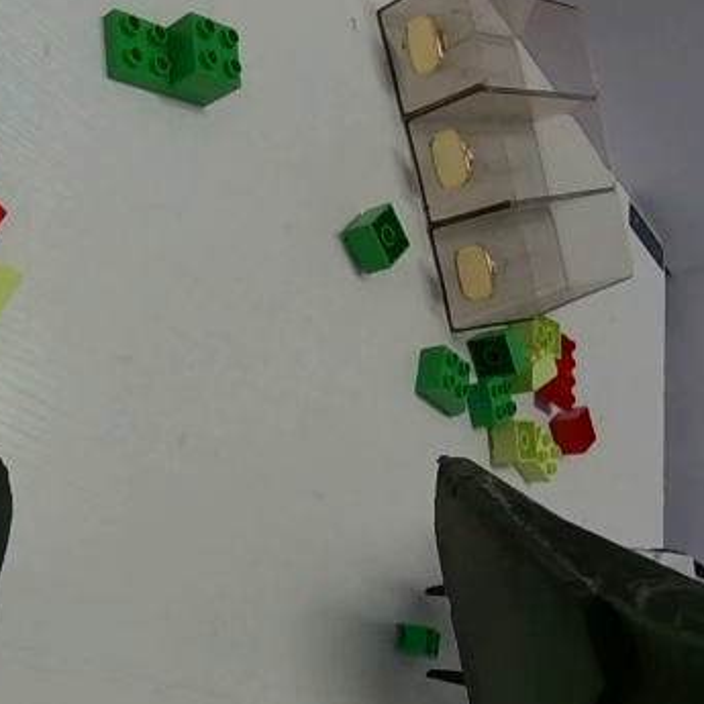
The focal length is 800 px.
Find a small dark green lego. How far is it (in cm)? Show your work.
Pixel: (374, 237)
Endpoints: (363, 214), (389, 265)
Size in the image = sqrt((389 - 363)^2 + (265 - 214)^2) = 57 px
Physical size ≈ 3.5 cm
Depth = focal length * physical size / size in the image = 800 * 3.5 / 57 = 49.1 cm
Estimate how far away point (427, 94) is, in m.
0.552
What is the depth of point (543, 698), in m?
0.093
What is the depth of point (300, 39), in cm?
49.9
